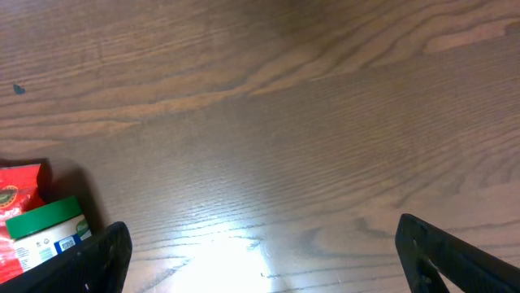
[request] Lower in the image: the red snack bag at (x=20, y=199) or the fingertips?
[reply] In the image, the fingertips appear lower than the red snack bag at (x=20, y=199).
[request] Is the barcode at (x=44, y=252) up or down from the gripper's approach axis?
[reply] To aim directly at the barcode at (x=44, y=252), the end effector must shift, in its own frame, down.
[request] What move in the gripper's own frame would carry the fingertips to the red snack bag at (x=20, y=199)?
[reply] The fingertips will meet the red snack bag at (x=20, y=199) after a gripper-frame move of 27.7 cm to the left, 11.2 cm down and 17.6 cm forward.
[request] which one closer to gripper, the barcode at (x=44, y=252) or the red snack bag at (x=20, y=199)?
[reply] Comparing distances from the fingertips to the barcode at (x=44, y=252) and to the red snack bag at (x=20, y=199), the shorter one belongs to the barcode.
